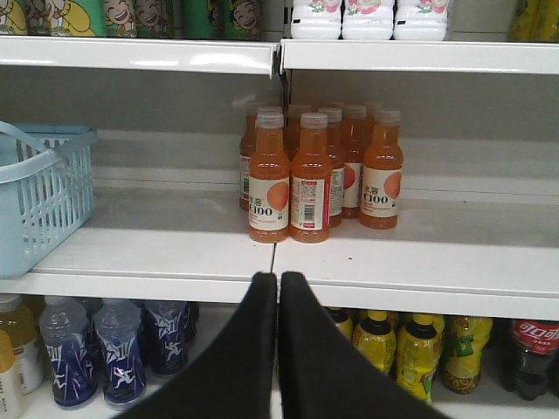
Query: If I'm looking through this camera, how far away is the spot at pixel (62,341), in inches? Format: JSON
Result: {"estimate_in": 27.1}
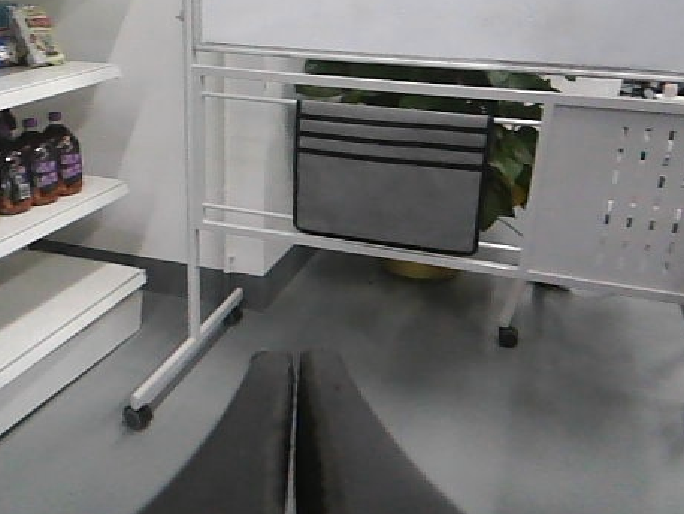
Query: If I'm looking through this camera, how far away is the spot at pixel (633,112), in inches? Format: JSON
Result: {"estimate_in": 53.4}
